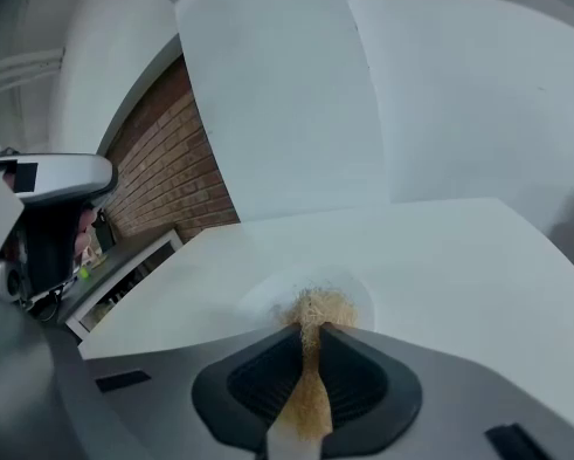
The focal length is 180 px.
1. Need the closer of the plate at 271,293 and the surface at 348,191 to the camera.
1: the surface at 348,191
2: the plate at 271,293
2
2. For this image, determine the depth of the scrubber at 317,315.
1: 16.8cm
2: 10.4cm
2
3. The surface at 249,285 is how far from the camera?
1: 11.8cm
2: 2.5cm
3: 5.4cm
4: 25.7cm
4
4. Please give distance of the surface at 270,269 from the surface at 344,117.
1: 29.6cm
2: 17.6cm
1
